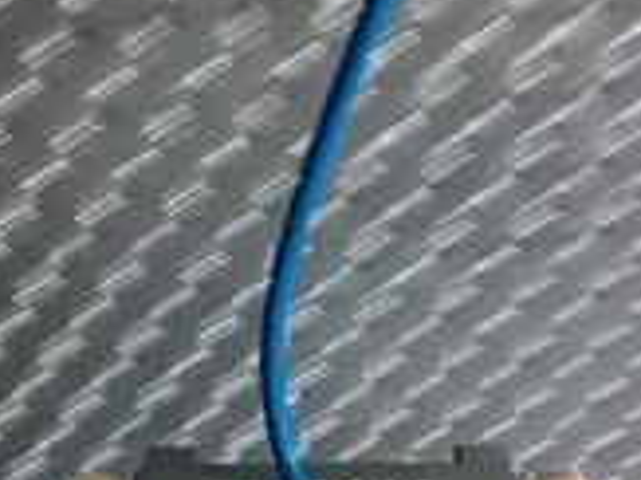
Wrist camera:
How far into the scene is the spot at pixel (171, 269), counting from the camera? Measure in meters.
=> Around 0.281 m
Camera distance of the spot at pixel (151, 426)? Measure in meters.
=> Around 0.310 m
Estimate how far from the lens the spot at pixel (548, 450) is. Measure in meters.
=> Around 0.333 m
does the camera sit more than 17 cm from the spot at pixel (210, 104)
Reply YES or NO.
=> YES
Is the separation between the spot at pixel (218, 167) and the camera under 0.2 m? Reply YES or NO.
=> NO
